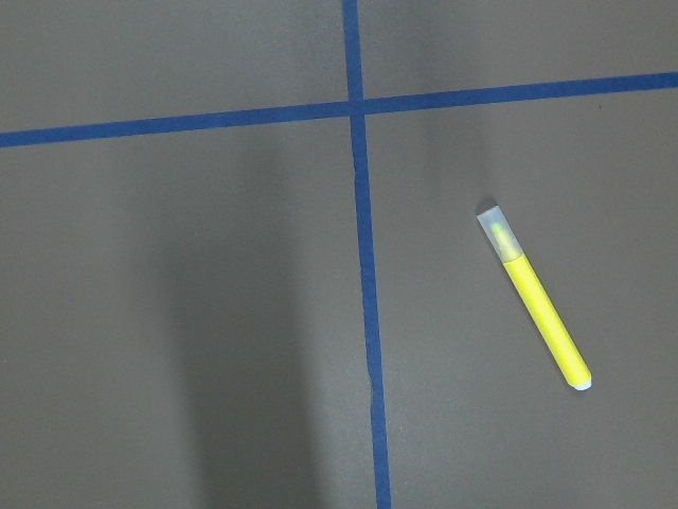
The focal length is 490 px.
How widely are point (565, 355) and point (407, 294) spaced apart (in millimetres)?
112

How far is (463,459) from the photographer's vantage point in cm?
34.2

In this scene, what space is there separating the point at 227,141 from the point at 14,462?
283 mm

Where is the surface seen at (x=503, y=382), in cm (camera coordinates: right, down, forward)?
(11.4, 8.9, 33.7)

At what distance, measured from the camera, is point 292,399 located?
1.132 ft

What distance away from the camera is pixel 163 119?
13.25 inches

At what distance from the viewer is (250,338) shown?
1.128ft

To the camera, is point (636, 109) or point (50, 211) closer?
point (636, 109)

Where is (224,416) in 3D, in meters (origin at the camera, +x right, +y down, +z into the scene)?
(-0.082, 0.116, 0.348)

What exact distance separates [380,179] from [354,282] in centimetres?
7.3

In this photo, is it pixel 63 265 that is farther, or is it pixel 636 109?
pixel 63 265

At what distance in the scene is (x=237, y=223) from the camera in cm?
33.9

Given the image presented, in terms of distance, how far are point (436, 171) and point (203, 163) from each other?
160mm

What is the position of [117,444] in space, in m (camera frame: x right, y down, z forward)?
(-0.161, 0.139, 0.353)

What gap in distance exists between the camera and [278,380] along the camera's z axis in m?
0.34

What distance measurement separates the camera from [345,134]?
1.088 feet

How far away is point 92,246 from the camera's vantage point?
1.132ft

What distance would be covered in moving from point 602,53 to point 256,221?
255mm

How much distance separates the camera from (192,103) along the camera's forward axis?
0.34 meters

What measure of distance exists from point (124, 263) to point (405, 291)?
19.8 centimetres
